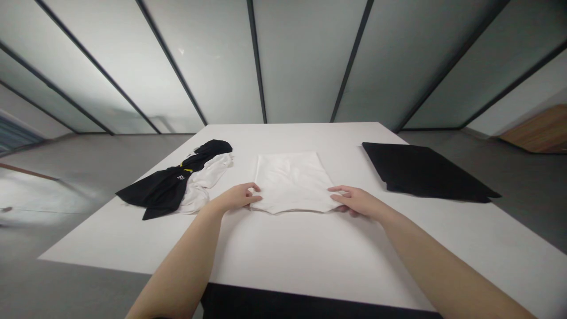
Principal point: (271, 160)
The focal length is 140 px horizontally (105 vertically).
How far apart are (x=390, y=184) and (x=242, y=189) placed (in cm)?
48.8

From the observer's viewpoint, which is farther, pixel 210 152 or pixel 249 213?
pixel 210 152

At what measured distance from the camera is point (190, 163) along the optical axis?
624 mm

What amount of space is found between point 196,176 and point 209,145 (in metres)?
0.28

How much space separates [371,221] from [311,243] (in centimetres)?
18.0

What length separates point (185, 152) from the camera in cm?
72.2

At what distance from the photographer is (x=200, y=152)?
690mm

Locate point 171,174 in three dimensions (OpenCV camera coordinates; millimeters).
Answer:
(-412, 79, 568)

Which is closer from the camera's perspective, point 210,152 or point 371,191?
point 371,191

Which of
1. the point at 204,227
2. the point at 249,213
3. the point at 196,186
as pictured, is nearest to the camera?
the point at 204,227

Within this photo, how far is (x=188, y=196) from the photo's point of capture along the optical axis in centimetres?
46.9

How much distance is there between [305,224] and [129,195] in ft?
2.08

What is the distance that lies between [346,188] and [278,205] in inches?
8.57

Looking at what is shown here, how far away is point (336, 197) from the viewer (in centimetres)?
40.4

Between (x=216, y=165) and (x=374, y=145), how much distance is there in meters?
0.74

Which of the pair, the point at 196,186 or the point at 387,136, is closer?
the point at 196,186

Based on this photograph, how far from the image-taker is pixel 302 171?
535mm

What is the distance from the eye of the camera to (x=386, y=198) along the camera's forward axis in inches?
16.03

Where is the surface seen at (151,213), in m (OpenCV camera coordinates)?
(-0.376, 0.223, 0.433)

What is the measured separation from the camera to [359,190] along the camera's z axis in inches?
15.19

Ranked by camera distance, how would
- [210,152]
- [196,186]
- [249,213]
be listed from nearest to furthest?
[249,213] < [196,186] < [210,152]

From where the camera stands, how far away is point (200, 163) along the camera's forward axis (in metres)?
0.61

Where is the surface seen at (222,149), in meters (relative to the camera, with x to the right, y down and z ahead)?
(-0.250, -0.072, 0.710)
